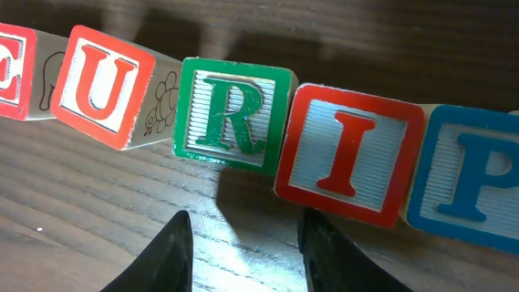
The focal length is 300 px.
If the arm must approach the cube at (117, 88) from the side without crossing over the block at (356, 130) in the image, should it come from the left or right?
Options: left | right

left

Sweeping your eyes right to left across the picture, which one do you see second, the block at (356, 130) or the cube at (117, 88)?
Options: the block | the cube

the cube

